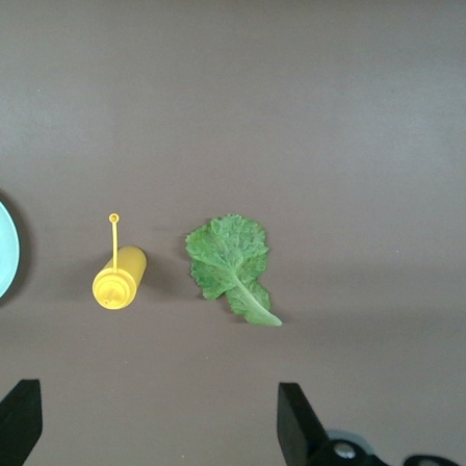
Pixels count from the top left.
(1) If a robot correctly reported which side of the yellow squeeze bottle @ column 120, row 280 the green lettuce leaf @ column 231, row 264 is on, what did it report, left or right?
Solution: right
(2) Is there more horizontal room between the yellow squeeze bottle @ column 120, row 280 and the left edge of the photo than between it and the right edge?
Solution: no
